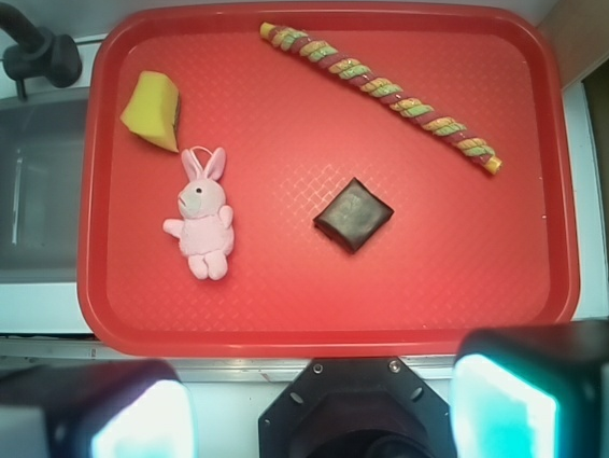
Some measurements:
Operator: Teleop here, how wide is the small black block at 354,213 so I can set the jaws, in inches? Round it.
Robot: The small black block at 354,213: about 2in.
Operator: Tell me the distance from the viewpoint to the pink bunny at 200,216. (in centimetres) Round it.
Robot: The pink bunny at 200,216 sits about 27cm away.
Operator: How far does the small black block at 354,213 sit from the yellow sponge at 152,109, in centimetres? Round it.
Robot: Approximately 18cm.
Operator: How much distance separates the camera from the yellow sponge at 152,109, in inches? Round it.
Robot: Looks like 11in.
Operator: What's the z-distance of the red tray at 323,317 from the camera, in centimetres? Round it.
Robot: Estimated at 29cm.
